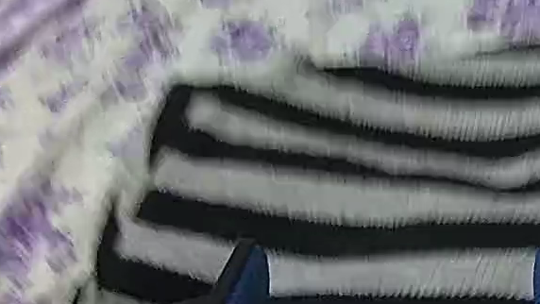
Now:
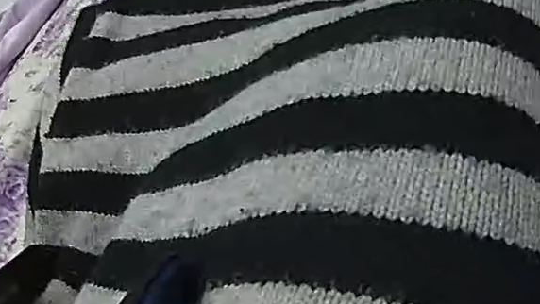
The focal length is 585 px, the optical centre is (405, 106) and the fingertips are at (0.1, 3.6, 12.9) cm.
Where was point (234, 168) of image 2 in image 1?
out of view
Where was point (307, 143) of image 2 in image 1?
out of view
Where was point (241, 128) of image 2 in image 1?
[409, 302]
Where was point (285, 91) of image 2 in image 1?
[462, 279]
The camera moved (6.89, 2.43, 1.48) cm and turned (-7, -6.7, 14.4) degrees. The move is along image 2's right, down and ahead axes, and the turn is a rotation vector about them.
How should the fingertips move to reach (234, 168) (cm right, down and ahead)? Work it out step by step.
Same point in image 1: out of view, so can't triangulate
Depth ≈ 12.9 cm
Right of the camera = (x - centre x) · depth / focal length = (234 - 405) · 12.9 / 585 = -3.8 cm
Down from the camera = (y - centre y) · depth / focal length = (168 - 106) · 12.9 / 585 = 1.4 cm
From the fingertips = (right, down, depth) - fingertips = (-3.8, 1.4, 12.9) - (0.1, 3.6, 12.9) = (-3.9, -2.2, 0.0) cm
Between the fingers? no
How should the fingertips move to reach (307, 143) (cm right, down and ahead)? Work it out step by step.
Same point in image 1: out of view, so can't triangulate
Depth ≈ 12.0 cm
Right of the camera = (x - centre x) · depth / focal length = (307 - 405) · 12.0 / 585 = -2.0 cm
Down from the camera = (y - centre y) · depth / focal length = (143 - 106) · 12.0 / 585 = 0.8 cm
From the fingertips = (right, down, depth) - fingertips = (-2.0, 0.8, 12.0) - (0.1, 3.6, 12.9) = (-2.1, -2.8, -0.9) cm
Between the fingers? no
